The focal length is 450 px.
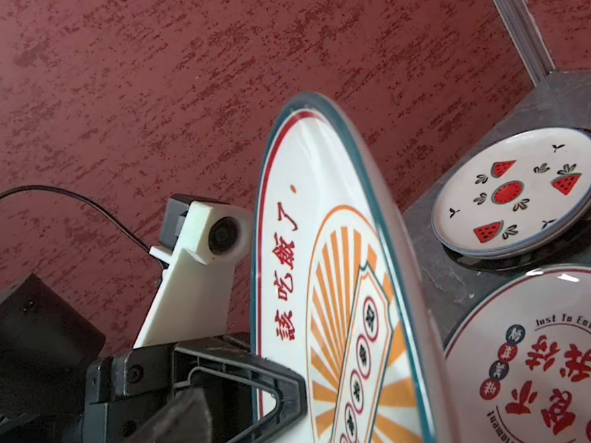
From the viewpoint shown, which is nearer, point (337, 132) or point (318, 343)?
point (337, 132)

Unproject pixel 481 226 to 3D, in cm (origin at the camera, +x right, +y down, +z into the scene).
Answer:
(20.8, 0.8, 47.8)

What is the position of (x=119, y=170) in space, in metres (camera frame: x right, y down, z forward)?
(-0.216, -0.068, 0.675)

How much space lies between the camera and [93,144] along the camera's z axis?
2.175 ft

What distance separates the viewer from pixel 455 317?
0.47m

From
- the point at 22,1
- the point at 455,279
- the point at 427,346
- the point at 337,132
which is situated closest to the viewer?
the point at 427,346

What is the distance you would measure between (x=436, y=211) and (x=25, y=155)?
0.50 metres

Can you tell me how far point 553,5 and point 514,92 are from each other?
166 millimetres

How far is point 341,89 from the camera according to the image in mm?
697

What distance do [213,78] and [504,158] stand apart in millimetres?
412

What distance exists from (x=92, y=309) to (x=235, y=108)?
31.1 centimetres

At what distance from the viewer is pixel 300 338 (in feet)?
0.74

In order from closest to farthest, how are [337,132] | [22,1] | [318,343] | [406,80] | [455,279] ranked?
[337,132]
[318,343]
[455,279]
[22,1]
[406,80]

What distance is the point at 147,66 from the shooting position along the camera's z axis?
2.128 feet

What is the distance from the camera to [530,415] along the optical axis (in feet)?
1.05

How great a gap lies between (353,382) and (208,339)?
0.14 m

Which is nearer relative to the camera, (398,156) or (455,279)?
(455,279)

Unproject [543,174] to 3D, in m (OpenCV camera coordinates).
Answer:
(0.283, -0.048, 0.469)

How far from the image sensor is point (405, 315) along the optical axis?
0.08 m

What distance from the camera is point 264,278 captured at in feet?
0.81

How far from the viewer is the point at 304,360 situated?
0.22 metres

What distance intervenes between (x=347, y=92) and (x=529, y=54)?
1.141ft
